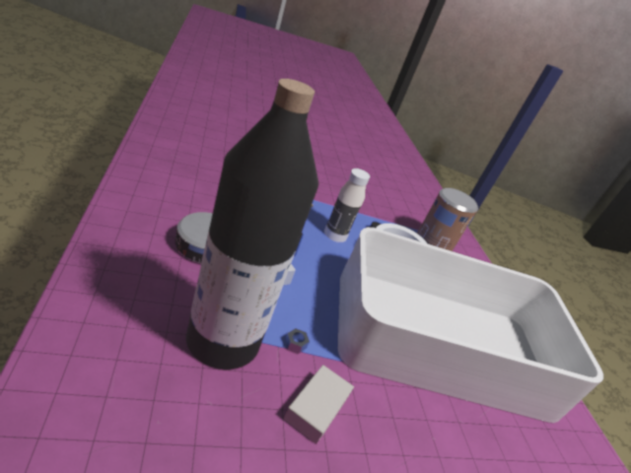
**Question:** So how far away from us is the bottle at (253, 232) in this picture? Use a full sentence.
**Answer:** The depth of the bottle at (253, 232) is 0.391 m.

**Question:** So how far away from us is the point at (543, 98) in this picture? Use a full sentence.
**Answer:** The depth of the point at (543, 98) is 1.961 m.

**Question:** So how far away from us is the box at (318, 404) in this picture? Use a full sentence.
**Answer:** The depth of the box at (318, 404) is 0.475 m.

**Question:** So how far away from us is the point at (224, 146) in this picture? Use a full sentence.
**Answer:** The depth of the point at (224, 146) is 0.929 m.

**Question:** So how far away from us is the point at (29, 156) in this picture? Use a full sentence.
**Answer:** The depth of the point at (29, 156) is 1.931 m.

